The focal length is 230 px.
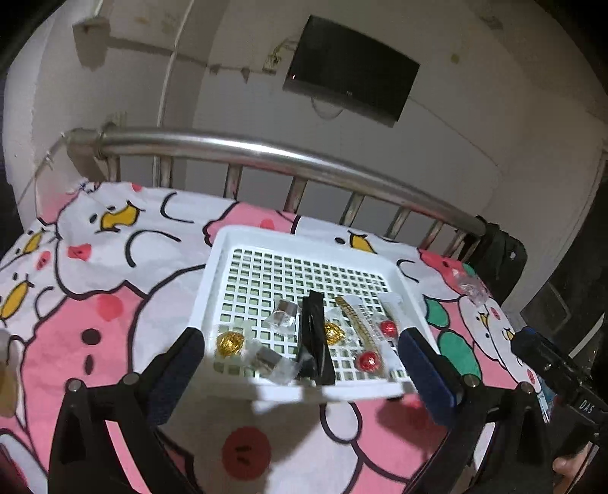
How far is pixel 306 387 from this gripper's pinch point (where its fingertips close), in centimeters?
9.8

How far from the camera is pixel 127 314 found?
20.6cm

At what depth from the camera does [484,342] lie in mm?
368

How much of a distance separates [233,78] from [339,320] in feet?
4.683

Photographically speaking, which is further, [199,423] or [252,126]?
[252,126]

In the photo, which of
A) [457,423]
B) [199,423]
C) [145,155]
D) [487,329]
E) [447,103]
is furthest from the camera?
[447,103]

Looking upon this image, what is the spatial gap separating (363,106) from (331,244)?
1.308 m

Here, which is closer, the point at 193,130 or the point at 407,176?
the point at 193,130

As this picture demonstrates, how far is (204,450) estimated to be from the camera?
0.143 metres

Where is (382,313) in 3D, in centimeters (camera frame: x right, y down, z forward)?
(12.5, 7.8, 33.6)

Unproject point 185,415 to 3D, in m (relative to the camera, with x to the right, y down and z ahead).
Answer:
(-0.105, 0.140, 0.162)

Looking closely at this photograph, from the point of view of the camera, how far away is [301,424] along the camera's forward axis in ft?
0.629

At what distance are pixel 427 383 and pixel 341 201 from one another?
161.4 cm

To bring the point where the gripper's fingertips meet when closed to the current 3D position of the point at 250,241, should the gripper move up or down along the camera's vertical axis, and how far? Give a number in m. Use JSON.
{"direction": "up", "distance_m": 0.068}

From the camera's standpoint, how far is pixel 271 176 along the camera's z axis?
4.703ft

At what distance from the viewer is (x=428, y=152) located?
1.423 m

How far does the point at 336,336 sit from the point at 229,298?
13.7 centimetres

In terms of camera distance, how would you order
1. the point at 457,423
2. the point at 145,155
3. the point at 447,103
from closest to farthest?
the point at 457,423, the point at 145,155, the point at 447,103

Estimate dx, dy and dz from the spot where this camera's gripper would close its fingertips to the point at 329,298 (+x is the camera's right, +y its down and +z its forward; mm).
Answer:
(41, 17, 198)

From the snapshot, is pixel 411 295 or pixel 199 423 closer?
pixel 199 423

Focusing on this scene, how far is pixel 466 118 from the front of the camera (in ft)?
4.004

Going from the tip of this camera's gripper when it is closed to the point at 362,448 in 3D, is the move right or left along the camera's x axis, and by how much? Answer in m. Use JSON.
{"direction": "right", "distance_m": 0.065}

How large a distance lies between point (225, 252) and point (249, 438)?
24.0 centimetres

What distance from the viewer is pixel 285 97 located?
44.99 inches

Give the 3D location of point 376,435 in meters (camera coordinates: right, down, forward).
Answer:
(0.083, 0.191, 0.196)

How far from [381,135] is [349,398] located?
159.3 centimetres

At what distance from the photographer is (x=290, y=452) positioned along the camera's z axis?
0.543ft
